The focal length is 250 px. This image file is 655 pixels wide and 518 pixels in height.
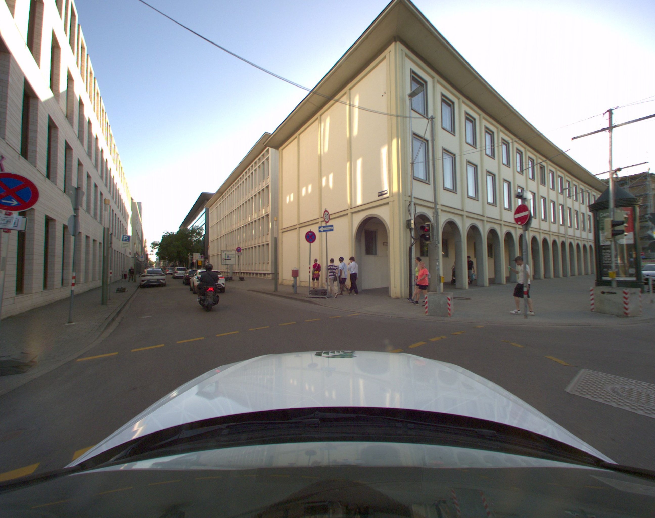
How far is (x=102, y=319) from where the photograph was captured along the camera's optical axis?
7.29 metres

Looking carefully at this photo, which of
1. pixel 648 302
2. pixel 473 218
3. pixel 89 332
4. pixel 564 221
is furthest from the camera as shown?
pixel 564 221

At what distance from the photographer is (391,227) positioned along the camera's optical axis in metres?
10.6

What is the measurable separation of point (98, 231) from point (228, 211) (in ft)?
75.3

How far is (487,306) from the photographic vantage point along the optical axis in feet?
26.6

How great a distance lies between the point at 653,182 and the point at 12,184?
82601 millimetres

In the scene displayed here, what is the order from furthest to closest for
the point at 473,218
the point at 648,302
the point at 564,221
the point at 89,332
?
the point at 564,221 → the point at 473,218 → the point at 648,302 → the point at 89,332

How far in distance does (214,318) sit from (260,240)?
2233cm

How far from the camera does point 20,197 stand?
3839 millimetres

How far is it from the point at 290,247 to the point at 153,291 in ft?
34.4

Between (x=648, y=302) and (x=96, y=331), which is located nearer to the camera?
(x=96, y=331)

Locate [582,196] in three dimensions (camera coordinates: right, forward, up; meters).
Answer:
(29.70, 29.06, 7.14)

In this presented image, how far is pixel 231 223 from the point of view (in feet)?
133

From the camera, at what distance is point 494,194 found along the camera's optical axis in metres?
16.5

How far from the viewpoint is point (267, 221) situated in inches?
1098

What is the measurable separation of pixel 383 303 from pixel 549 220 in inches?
904

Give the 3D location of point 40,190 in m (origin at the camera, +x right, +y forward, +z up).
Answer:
(-4.72, 3.96, 1.08)

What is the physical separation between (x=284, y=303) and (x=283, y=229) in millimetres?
9922

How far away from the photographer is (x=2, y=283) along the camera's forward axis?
698cm

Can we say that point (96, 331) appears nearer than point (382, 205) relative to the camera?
Yes

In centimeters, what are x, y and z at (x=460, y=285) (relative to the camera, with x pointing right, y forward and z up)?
(711, 1356, -152)

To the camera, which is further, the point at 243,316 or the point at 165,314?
the point at 165,314

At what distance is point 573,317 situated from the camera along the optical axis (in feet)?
21.6
